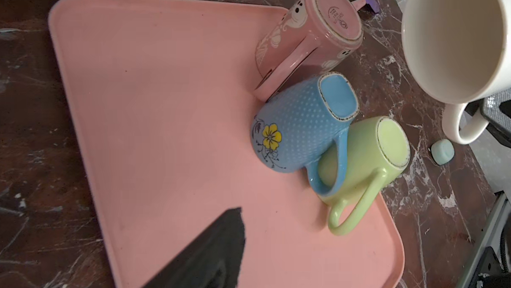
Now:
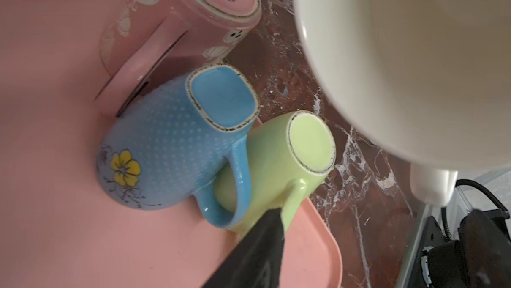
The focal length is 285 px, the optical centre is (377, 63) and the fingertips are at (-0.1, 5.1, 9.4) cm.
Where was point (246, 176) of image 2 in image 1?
[345, 158]
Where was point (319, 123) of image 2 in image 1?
[398, 128]
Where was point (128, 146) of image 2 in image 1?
[275, 121]
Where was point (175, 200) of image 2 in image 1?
[295, 167]
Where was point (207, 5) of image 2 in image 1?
[332, 30]
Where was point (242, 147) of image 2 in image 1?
[345, 135]
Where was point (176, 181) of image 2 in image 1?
[301, 151]
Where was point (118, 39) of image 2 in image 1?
[270, 49]
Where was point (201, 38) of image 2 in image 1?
[323, 53]
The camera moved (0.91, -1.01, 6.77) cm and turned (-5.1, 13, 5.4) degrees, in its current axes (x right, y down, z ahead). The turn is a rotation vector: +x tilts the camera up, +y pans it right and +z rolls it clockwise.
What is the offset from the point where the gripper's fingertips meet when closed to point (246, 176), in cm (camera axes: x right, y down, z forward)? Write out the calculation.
Match in image 1: (345, 158)
Lens distortion: small
Corrected for the turn = (345, 158) rotated by (5.1, -13, -5.4) degrees = (287, 140)
Parallax in x = 287 - 246 = 41 px
Pixels from centre = 287 - 377 = -90 px
Depth = (focal length * move right - pixels from centre * move ahead) / parallax = (285 * 0.91 - (-90) * 6.77) / 41 = (259.35 - (-609.3)) / 41 = 868.65 / 41 = 21.2 cm
Right of the camera ~ -9.8 cm
Down from the camera ~ 7.9 cm
Offset = (right, down, depth) - fingertips = (-9.8, 7.9, 21.2) - (-0.1, 5.1, 9.4) = (-9.7, 2.8, 11.8) cm
Is that point where the fingertips would close? no
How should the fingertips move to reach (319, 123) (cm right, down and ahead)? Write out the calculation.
Match in image 1: (398, 128)
Lens distortion: small
Corrected for the turn = (398, 128) rotated by (5.1, -13, -5.4) degrees = (338, 103)
Parallax in y = 103 - 123 = -20 px
Pixels from centre = 103 - 63 = 40 px
Depth = (focal length * move down - pixels from centre * move ahead) / parallax = (285 * (-1.01) - 40 * 6.77) / (-20) = (-287.85 - 270.8) / (-20) = -558.65 / (-20) = 27.9 cm
Right of the camera ~ -5.8 cm
Down from the camera ~ 5.5 cm
Offset = (right, down, depth) - fingertips = (-5.8, 5.5, 27.9) - (-0.1, 5.1, 9.4) = (-5.7, 0.4, 18.5) cm
Is that point where the fingertips would close? no
